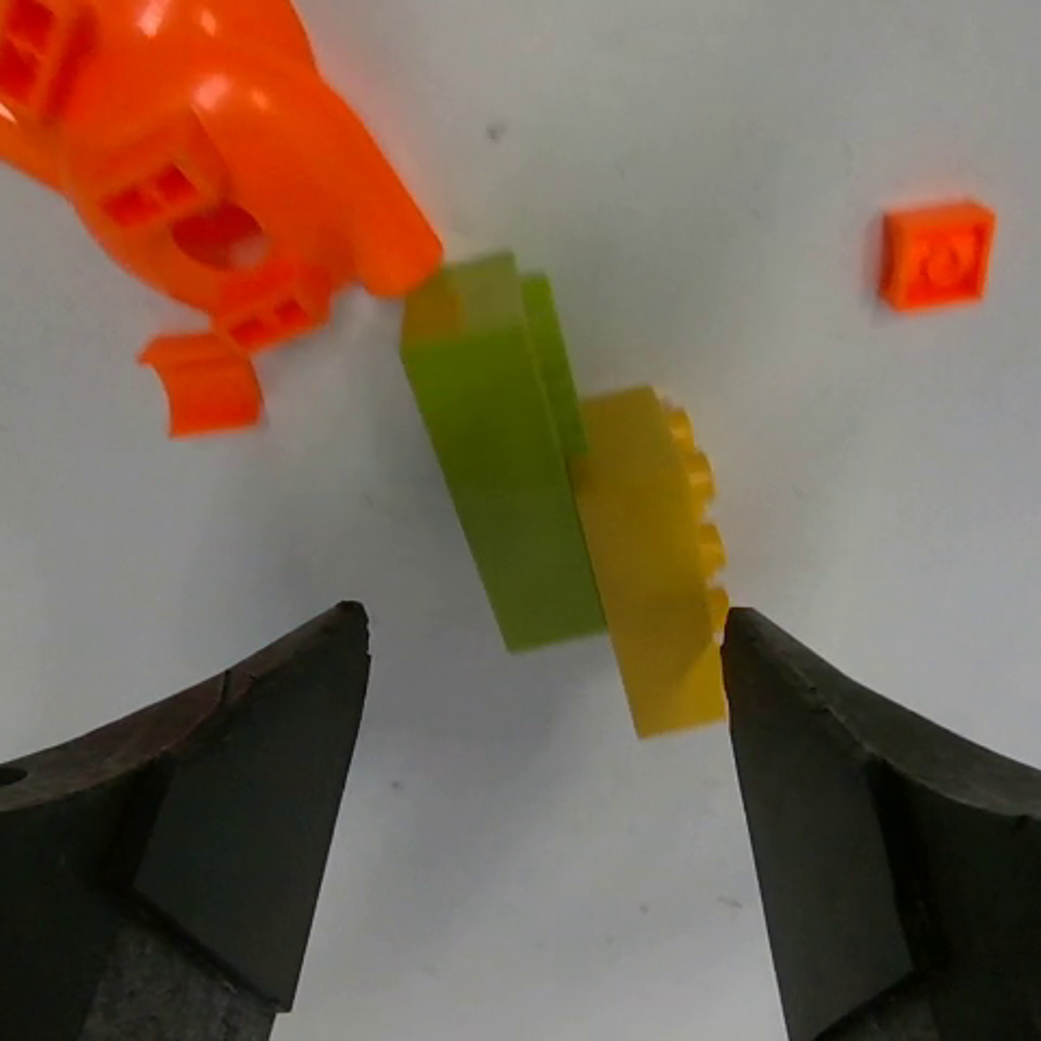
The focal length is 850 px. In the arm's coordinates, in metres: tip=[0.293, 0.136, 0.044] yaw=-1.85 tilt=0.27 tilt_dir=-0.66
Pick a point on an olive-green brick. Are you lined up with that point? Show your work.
Olive-green brick: pixel (506, 467)
Spot straight below the gripper: (541, 608)
Offset right in the picture ≈ -0.004 m
Offset up in the picture ≈ 0.030 m
Picture right, in the arm's axes = (cos(yaw), sin(yaw)) = (cos(-1.85), sin(-1.85)) = (-0.276, -0.961)
Picture up, in the arm's axes = (-sin(yaw), cos(yaw)) = (0.961, -0.276)
Move = offset right × picture right + offset up × picture up = -0.004 × (-0.276, -0.961) + 0.030 × (0.961, -0.276) = (0.030, -0.004) m
Target = tip + move = (0.293, 0.136) + (0.030, -0.004) = (0.323, 0.132) m
Length of the move = √(0.030² + (-0.004)²) = 0.030 m
Lined up (within 0.02 m)? 0.030 ≥ 0.02, so no
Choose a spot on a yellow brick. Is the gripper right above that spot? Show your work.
Yellow brick: pixel (653, 564)
Spot straight below the gripper: (541, 608)
Offset right in the picture ≈ 0.021 m
Offset up in the picture ≈ 0.008 m
Picture right, in the arm's axes = (cos(yaw), sin(yaw)) = (cos(-1.85), sin(-1.85)) = (-0.276, -0.961)
Picture up, in the arm's axes = (-sin(yaw), cos(yaw)) = (0.961, -0.276)
Move = offset right × picture right + offset up × picture up = 0.021 × (-0.276, -0.961) + 0.008 × (0.961, -0.276) = (0.002, -0.022) m
Target = tip + move = (0.293, 0.136) + (0.002, -0.022) = (0.295, 0.114) m
Length of the move = √(0.002² + (-0.022)²) = 0.022 m
Lined up (within 0.02 m)? 0.022 ≥ 0.02, so no
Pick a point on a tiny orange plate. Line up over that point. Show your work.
Tiny orange plate: pixel (937, 254)
Spot straight below the gripper: (541, 608)
Offset right in the picture ≈ 0.072 m
Offset up in the picture ≈ 0.053 m
Picture right, in the arm's axes = (cos(yaw), sin(yaw)) = (cos(-1.85), sin(-1.85)) = (-0.276, -0.961)
Picture up, in the arm's axes = (-sin(yaw), cos(yaw)) = (0.961, -0.276)
Move = offset right × picture right + offset up × picture up = 0.072 × (-0.276, -0.961) + 0.053 × (0.961, -0.276) = (0.031, -0.084) m
Target = tip + move = (0.293, 0.136) + (0.031, -0.084) = (0.324, 0.052) m
Length of the move = √(0.031² + (-0.084)²) = 0.090 m
Lined up before moving (within 0.02 m)? 0.090 ≥ 0.02, so no
